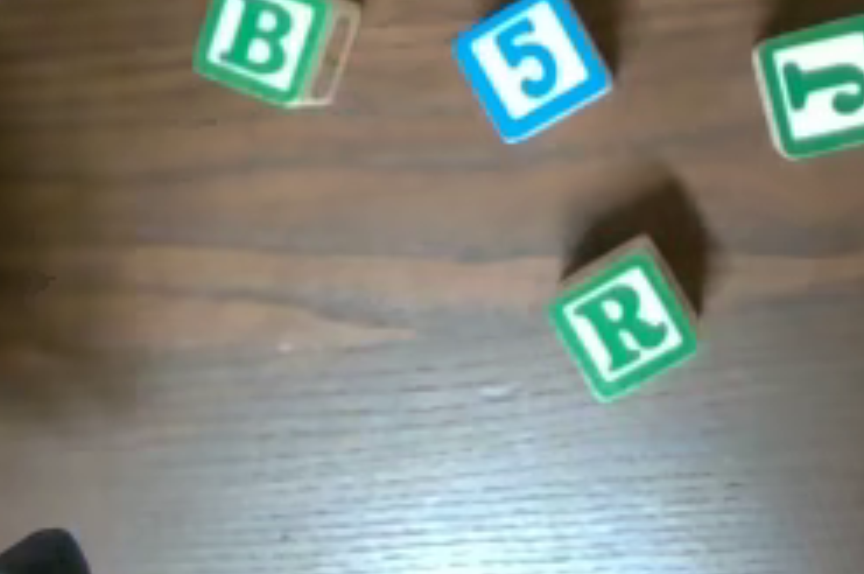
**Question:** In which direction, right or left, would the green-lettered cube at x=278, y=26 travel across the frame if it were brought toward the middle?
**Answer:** Right

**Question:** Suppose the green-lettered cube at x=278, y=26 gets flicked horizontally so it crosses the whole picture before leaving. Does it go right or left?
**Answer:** Right

